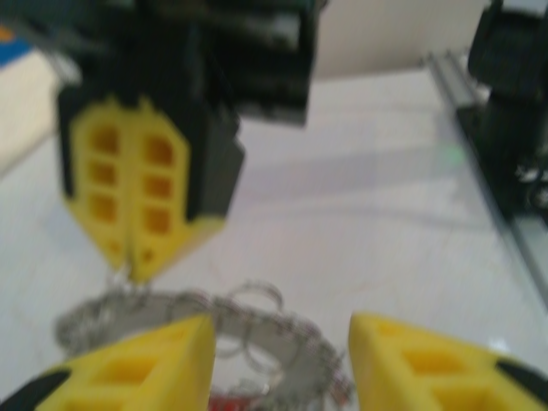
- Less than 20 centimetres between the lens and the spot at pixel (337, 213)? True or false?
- False.
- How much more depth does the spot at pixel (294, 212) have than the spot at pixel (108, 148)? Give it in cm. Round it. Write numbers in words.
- Twenty-five centimetres.
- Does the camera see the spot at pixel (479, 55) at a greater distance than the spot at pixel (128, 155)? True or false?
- True.
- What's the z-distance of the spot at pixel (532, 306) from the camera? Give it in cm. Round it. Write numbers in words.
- Twenty-four centimetres.
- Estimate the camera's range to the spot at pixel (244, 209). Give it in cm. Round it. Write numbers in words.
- Thirty-nine centimetres.
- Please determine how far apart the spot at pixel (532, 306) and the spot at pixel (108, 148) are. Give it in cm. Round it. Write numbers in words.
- Twenty-nine centimetres.
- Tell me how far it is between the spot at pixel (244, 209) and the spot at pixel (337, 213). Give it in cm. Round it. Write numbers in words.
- Eleven centimetres.
